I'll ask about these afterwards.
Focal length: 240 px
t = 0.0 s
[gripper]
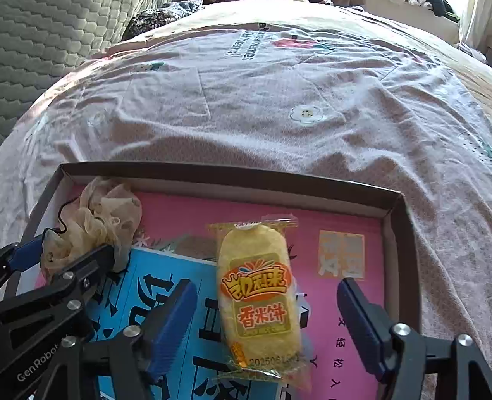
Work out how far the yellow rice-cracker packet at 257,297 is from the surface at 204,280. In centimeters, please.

4.7 centimeters

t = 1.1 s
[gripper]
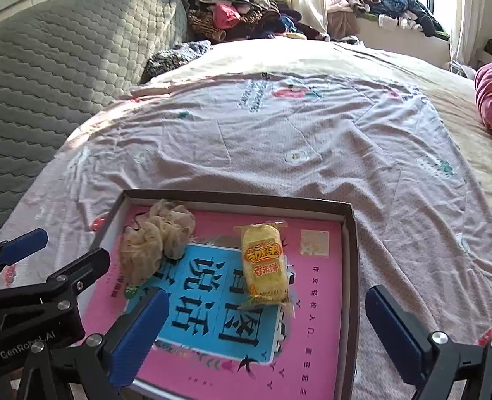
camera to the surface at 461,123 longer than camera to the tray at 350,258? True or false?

True

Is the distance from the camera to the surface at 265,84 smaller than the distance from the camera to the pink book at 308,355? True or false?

False

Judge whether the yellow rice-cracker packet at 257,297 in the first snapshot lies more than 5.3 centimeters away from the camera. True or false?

True

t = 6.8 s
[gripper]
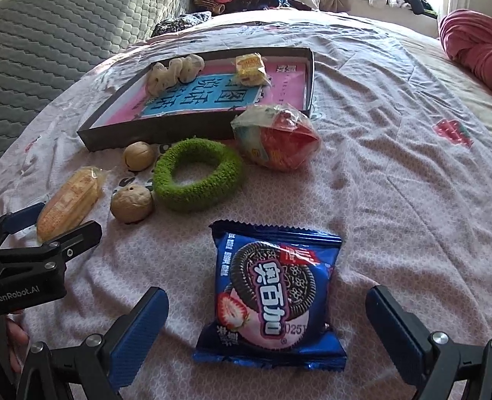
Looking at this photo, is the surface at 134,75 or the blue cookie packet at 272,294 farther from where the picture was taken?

The surface at 134,75

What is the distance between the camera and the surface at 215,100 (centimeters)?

29.1 centimeters

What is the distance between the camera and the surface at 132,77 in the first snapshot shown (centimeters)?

32.8 centimeters

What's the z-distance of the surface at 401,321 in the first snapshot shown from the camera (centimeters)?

10.1 centimeters

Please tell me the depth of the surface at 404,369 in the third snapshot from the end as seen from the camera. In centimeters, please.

4.3 centimeters

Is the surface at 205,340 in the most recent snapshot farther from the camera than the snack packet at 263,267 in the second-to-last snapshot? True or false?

False

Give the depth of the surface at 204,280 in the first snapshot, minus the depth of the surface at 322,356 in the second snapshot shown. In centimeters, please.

-2.4 centimeters

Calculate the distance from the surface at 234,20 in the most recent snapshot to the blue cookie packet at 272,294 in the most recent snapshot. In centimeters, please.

127.7 centimeters

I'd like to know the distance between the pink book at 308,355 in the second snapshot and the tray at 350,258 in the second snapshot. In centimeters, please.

10.3 centimeters

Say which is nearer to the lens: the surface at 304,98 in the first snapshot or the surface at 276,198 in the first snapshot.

The surface at 276,198 in the first snapshot

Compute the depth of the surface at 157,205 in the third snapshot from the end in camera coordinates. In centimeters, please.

17.9 centimeters

